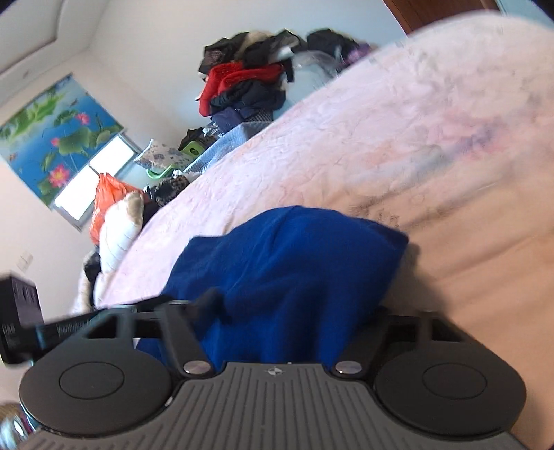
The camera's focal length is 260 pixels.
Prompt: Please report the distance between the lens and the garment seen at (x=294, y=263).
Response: 119 millimeters.

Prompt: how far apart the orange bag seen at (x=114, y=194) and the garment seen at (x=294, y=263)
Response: 1344 millimeters.

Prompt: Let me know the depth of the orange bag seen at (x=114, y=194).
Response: 1153 millimeters.

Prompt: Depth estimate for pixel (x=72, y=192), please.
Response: 1941 millimeters.

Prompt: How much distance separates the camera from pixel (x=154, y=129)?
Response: 2705 millimeters.

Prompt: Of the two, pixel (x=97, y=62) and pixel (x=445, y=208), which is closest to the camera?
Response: Pixel (x=445, y=208).

